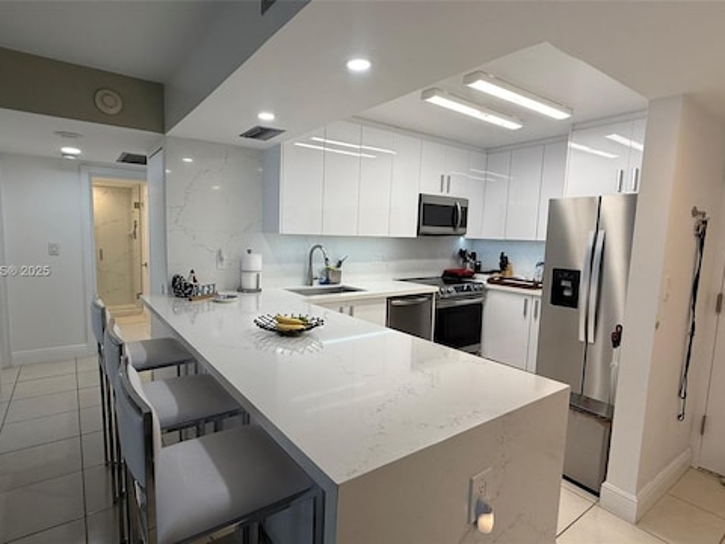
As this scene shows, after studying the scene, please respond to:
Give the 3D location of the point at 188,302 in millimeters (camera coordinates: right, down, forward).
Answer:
(-1207, 213, 2650)

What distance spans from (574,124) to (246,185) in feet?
9.28

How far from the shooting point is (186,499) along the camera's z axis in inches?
40.2

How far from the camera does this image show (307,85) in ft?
6.02

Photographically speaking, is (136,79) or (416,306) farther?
(416,306)

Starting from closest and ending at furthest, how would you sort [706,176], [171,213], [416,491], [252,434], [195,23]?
[416,491]
[252,434]
[195,23]
[706,176]
[171,213]

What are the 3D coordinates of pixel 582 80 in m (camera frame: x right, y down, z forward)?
(1.35, -1.18, 2.53)

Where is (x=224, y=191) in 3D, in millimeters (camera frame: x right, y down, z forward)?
(-1128, -654, 3136)

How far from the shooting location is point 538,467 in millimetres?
1373

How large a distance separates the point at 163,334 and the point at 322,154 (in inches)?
76.3

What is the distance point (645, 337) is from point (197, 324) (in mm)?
2273

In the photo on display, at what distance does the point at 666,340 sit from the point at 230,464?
2240mm

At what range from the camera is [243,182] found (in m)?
3.23

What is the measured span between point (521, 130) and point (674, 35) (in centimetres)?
256

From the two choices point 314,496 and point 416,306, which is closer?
point 314,496

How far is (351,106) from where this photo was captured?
214 centimetres

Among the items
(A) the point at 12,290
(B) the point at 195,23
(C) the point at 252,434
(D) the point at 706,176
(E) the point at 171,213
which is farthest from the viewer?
(A) the point at 12,290

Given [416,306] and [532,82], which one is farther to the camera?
[416,306]

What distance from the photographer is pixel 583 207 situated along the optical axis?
245 centimetres

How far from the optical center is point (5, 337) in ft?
11.9

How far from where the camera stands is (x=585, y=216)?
2440 millimetres

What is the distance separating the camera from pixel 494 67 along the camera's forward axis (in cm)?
228

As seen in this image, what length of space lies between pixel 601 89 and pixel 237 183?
8.81ft
